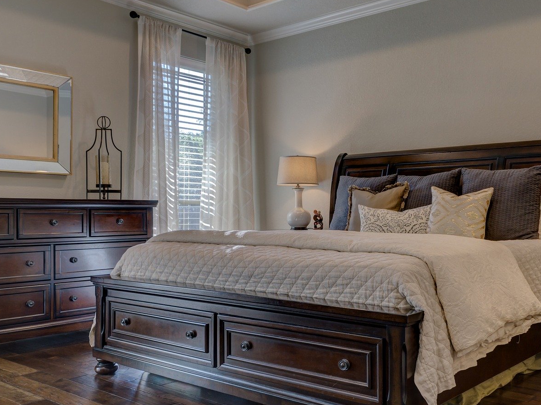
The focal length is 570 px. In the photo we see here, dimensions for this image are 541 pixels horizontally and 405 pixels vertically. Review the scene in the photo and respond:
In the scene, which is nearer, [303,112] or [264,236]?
[264,236]

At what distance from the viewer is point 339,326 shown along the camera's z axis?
2.12 m

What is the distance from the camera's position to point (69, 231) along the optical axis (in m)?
3.90

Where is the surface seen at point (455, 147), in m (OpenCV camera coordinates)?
(1.39, -0.42, 4.20)

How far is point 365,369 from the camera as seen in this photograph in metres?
2.03

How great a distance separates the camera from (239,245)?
281cm

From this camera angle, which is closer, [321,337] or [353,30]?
[321,337]

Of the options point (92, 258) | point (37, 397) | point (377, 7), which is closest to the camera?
point (37, 397)

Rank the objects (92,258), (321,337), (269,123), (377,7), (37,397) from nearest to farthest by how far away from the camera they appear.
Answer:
(321,337)
(37,397)
(92,258)
(377,7)
(269,123)

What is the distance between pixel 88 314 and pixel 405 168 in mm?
2522

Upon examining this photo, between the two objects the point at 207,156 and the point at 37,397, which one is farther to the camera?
the point at 207,156

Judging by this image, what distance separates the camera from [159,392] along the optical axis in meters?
2.77

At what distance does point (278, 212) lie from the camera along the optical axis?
551cm

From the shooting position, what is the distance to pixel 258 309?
2.41 metres

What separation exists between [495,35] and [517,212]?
146 centimetres

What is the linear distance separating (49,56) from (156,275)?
2261mm

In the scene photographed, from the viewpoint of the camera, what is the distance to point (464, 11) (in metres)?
4.24

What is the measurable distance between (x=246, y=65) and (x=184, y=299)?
3529 mm

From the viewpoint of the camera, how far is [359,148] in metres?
4.93

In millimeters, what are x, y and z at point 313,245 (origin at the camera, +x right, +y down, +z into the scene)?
(191, 188, 2513)

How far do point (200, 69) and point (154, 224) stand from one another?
5.00 ft

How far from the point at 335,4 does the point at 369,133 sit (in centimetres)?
111

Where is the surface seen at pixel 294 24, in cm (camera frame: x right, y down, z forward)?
(23, -165, 535)
